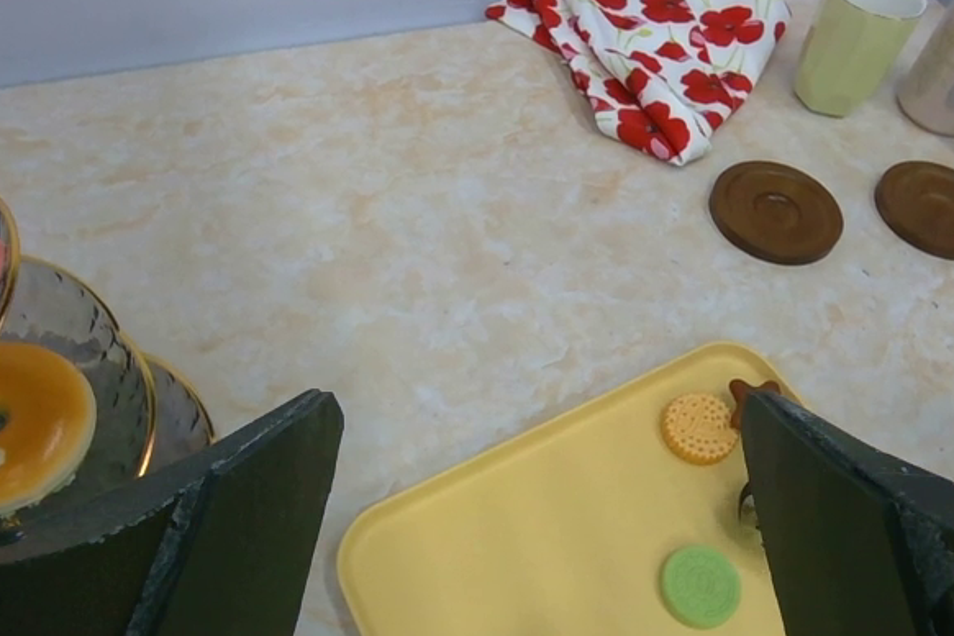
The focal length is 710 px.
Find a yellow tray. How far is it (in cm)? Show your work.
Pixel: (499, 566)
Opposite edges: (345, 534), (740, 526)
Size in pixels = sqrt((740 - 345)^2 + (534 - 526)^2) = 395 px
Physical size ≈ 22.9 cm
Distance = focal length * physical size / size in pixels = 710 * 22.9 / 395 = 41.2 cm
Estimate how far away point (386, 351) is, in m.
0.472
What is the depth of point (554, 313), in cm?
50.6
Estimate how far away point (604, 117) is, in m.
0.613
